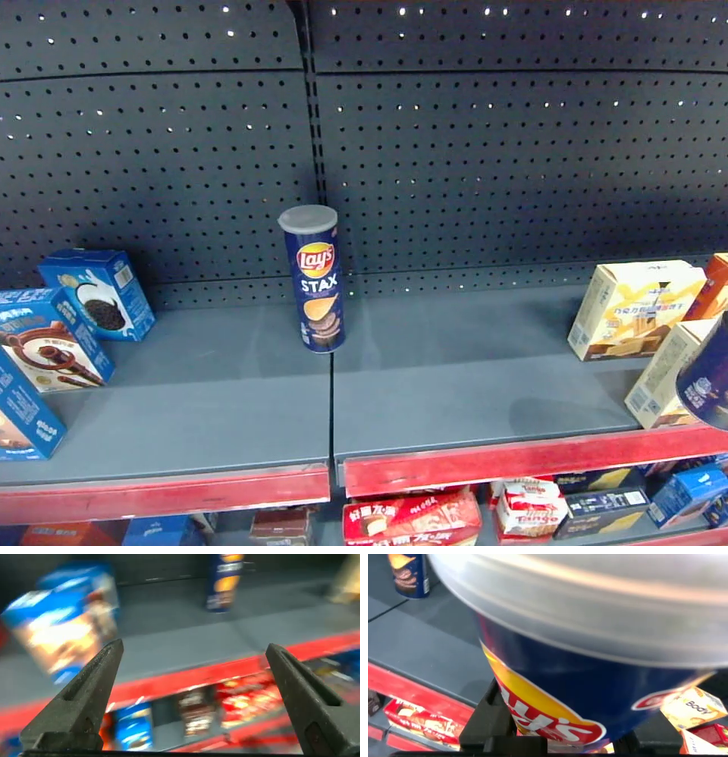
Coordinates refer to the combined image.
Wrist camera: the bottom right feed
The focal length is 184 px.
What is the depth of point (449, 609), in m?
0.413
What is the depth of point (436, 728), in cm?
53.3
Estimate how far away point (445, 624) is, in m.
0.382
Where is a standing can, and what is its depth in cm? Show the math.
Pixel: (409, 574)
Opposite edges: (393, 578), (425, 572)
Size in pixels = √((425 - 393)² + (578 - 572)²) = 33 px
Actual size ≈ 6.1 cm
Depth = focal length · actual size / size in pixels = 184 · 6.1 / 33 = 34.0 cm
